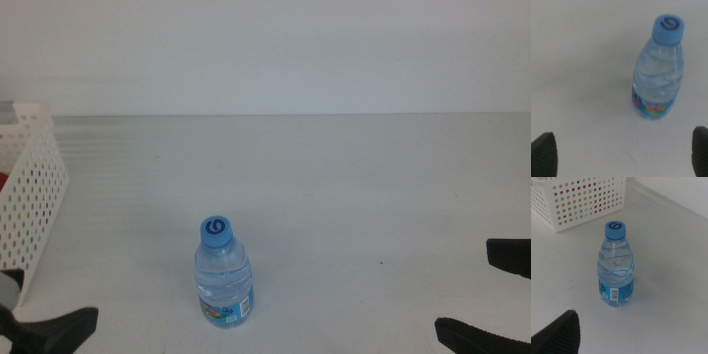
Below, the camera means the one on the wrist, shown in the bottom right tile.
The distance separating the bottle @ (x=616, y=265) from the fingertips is 23.5 cm.
